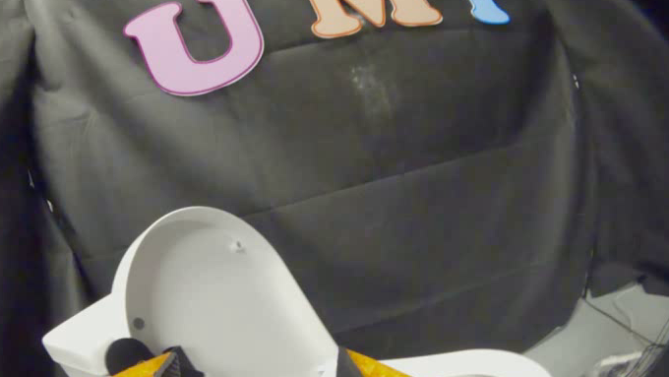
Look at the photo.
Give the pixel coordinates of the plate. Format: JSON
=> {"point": null}
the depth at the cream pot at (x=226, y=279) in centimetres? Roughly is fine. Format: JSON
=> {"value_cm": null}
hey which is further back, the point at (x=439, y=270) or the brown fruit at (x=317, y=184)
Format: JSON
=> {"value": null}
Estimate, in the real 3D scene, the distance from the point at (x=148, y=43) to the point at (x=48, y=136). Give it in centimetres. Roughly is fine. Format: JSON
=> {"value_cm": 35}
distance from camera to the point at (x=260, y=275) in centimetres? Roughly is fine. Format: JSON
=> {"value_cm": 47}
